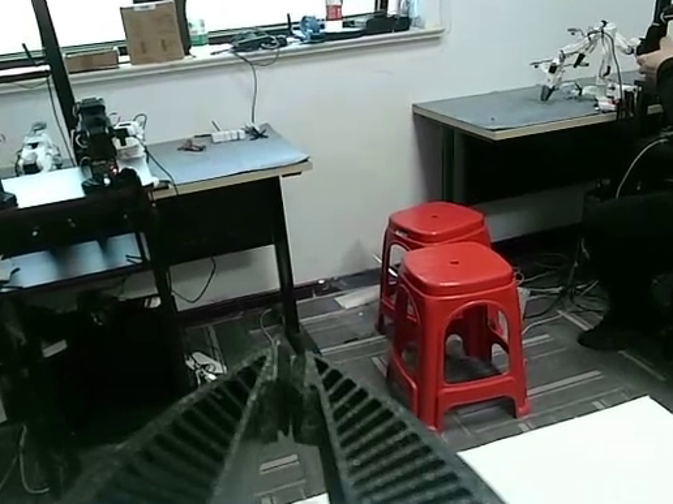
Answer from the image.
Q: Would you say point 161,214 sits under 0.76 m away from the camera? (yes/no)
A: no
Q: Which has more distance from the camera: point 491,287 or point 292,106?
A: point 292,106
Q: Distance from camera to point 333,266: does it exceed 1 m? (yes/no)
A: yes
